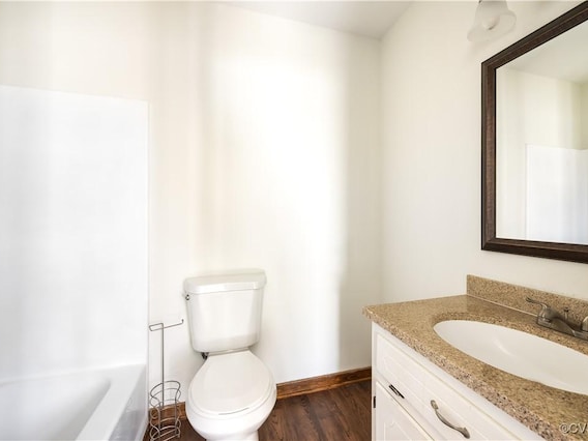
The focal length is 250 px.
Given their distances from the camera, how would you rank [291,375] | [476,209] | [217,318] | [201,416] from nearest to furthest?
[201,416], [476,209], [217,318], [291,375]

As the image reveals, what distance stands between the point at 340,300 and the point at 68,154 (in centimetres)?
180

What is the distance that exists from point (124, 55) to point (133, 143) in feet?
1.64

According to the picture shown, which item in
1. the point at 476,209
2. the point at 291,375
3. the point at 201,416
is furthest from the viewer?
the point at 291,375

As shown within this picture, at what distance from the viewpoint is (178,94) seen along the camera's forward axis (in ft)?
4.79

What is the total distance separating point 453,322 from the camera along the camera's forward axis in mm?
917

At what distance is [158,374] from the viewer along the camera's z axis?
1.44m

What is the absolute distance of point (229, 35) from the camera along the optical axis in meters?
1.54

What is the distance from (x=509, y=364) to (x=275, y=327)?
118cm

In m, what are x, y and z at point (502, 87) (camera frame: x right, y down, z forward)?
(0.86, -0.55, 1.04)

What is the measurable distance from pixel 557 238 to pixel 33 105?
232 centimetres

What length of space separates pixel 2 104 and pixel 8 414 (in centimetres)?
146

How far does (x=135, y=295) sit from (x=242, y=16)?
1.79 metres

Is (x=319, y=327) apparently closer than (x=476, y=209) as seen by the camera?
No

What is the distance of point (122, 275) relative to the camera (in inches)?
53.6

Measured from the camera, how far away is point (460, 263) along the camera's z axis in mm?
1239

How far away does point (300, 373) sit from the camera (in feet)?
5.51

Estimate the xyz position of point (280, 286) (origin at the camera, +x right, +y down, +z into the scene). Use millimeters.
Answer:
(-92, 433, 1634)

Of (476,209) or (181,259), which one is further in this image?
(181,259)

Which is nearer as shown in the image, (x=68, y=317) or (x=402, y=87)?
(x=68, y=317)

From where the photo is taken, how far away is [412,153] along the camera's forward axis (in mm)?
1534

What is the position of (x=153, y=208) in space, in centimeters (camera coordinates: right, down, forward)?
(-80, -7, 143)

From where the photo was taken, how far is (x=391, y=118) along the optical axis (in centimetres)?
172
